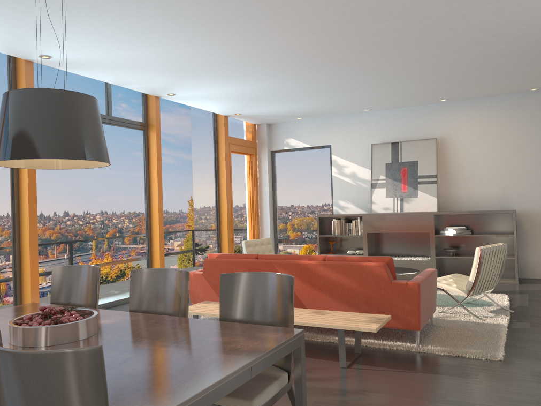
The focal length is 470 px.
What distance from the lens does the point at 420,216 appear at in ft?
26.9

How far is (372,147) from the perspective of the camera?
29.9ft

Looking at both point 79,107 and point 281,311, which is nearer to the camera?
point 79,107

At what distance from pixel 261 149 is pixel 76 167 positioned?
7651mm

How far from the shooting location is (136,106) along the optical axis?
24.1 ft

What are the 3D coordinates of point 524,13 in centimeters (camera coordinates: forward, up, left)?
(462, 184, -247)

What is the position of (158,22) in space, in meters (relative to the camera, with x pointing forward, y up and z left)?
(4.53, 1.73, 1.08)

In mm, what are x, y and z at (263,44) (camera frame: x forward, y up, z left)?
(5236, 1755, 83)

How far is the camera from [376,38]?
519 centimetres

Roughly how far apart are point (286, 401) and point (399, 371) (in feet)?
3.45

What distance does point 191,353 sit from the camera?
6.88ft

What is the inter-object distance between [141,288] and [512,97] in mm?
7469

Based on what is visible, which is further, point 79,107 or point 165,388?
point 79,107

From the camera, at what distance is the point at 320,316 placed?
14.0ft

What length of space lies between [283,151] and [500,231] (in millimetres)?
4502

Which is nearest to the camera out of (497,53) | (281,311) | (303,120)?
(281,311)

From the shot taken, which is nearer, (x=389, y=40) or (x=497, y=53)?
(x=389, y=40)

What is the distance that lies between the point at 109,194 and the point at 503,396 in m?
5.47

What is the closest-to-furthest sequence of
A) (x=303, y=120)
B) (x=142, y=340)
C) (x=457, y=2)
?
1. (x=142, y=340)
2. (x=457, y=2)
3. (x=303, y=120)

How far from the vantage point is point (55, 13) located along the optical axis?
14.0ft

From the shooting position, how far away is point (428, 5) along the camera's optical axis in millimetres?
4356

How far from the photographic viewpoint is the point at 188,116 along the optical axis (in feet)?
27.9

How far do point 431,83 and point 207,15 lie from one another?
4155 millimetres
